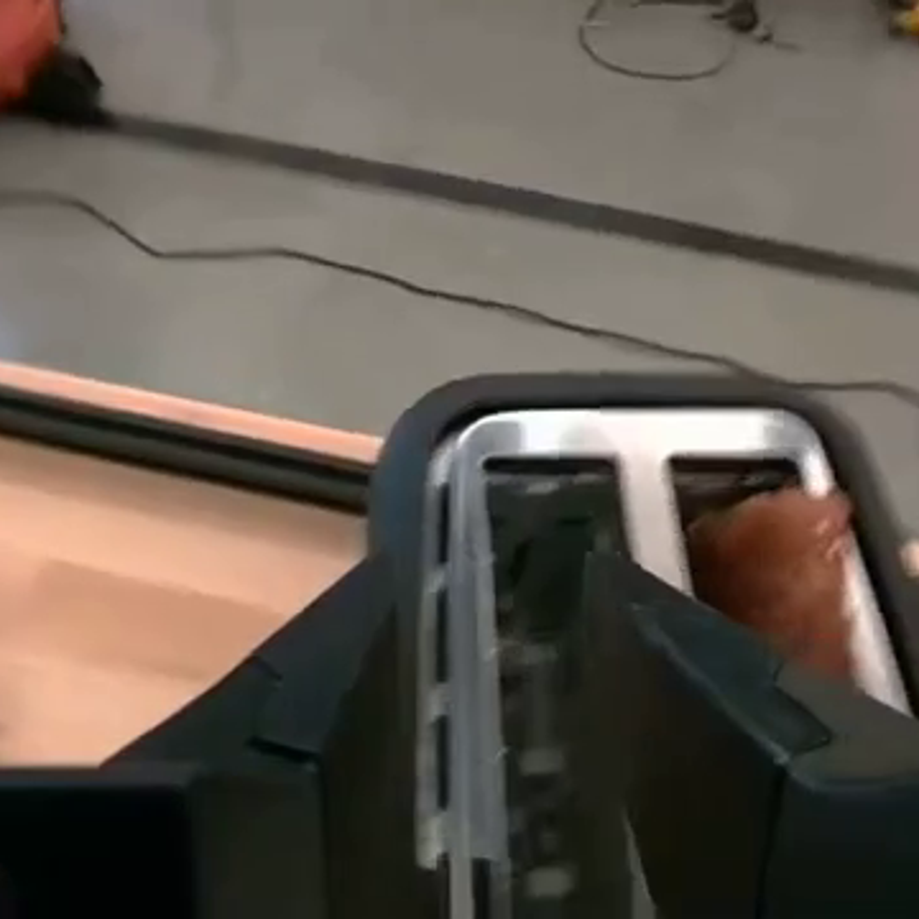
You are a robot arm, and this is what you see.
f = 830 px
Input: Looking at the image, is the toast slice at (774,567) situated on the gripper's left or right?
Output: For the toast slice at (774,567), it's right.
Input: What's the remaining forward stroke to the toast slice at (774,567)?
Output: 70 mm more.
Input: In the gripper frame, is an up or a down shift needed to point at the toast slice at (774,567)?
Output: You'd move down.
